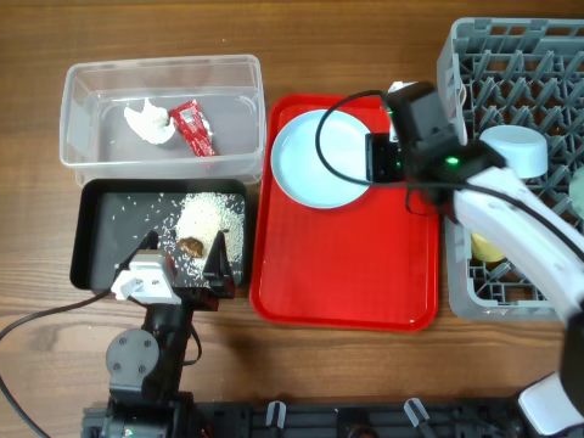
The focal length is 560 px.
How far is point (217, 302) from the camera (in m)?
0.729
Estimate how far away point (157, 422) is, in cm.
62.7
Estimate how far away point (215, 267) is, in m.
0.692
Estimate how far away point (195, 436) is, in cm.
71.7
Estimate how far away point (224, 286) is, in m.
0.700
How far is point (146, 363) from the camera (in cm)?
58.5
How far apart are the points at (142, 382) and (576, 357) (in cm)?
41.8
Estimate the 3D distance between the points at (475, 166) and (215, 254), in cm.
33.9
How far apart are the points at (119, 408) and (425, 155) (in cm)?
45.6
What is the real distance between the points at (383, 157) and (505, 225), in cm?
26.3
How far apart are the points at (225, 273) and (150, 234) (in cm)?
11.7
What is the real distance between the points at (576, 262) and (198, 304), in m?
0.450
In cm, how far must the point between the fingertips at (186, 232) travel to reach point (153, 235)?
4.8
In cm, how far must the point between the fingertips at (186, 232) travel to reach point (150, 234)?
4.9
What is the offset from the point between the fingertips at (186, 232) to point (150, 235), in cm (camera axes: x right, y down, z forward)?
-4.9, 0.3, -0.3
